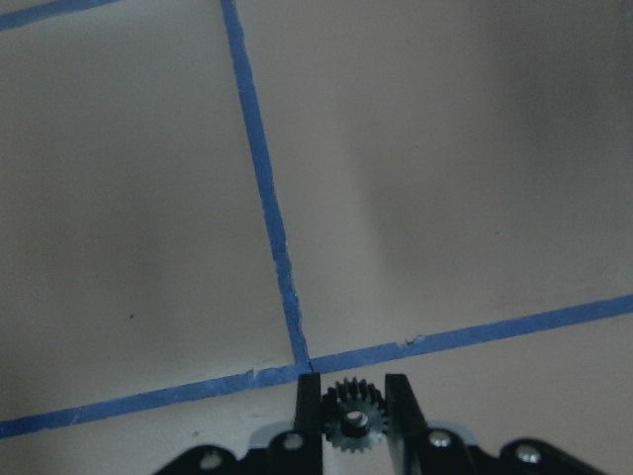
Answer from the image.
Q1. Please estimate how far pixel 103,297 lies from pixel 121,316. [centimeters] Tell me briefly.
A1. Straight-line distance, pixel 103,297 to pixel 121,316: 1.5 centimetres.

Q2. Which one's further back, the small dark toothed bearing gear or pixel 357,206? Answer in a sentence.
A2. Of the small dark toothed bearing gear and pixel 357,206, the one sitting further away is pixel 357,206.

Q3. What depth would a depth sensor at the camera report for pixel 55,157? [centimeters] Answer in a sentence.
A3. Pixel 55,157 is at a depth of 26.8 centimetres.

